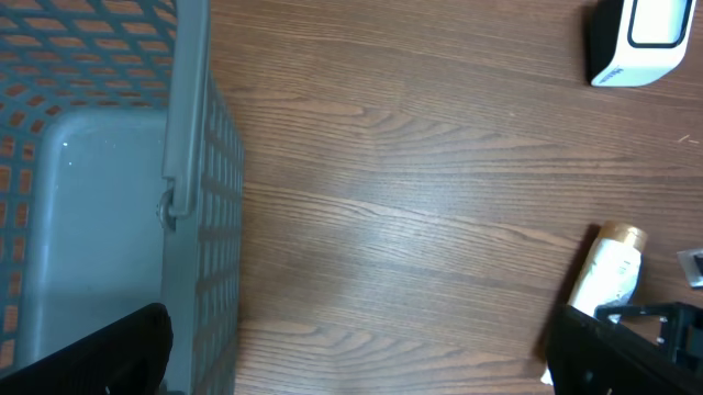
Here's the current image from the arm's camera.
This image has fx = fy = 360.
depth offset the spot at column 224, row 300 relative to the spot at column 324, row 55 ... -5.6 inches
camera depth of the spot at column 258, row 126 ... 18.0 inches
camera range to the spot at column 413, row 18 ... 19.0 inches
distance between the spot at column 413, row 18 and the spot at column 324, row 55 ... 5.2 inches
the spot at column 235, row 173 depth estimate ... 14.7 inches
